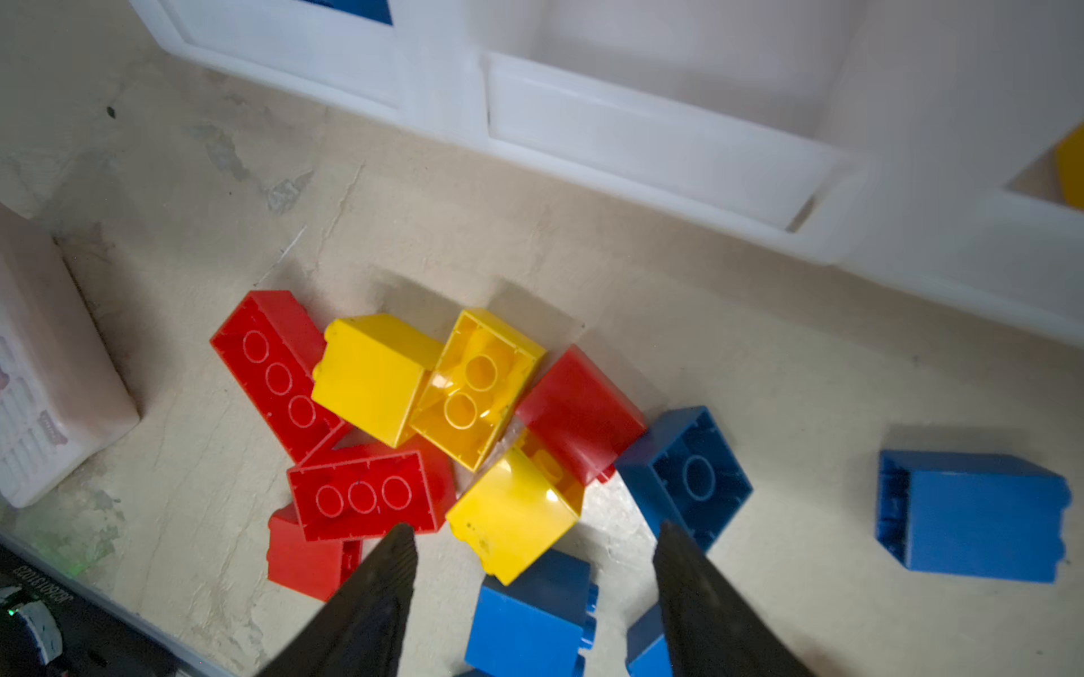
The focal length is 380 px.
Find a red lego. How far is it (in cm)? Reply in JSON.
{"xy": [269, 344], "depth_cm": 16.0}
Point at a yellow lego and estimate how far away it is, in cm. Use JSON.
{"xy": [370, 377], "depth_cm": 14.0}
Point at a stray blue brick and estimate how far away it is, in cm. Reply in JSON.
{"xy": [969, 511], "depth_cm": 11.7}
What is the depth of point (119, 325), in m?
0.20
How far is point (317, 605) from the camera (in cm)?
19.6
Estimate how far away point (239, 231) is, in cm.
18.2
